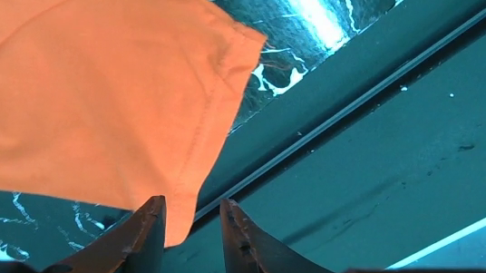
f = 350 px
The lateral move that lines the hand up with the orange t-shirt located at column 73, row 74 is 7.1 centimetres to the left.
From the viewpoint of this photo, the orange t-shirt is 20.6 centimetres away.
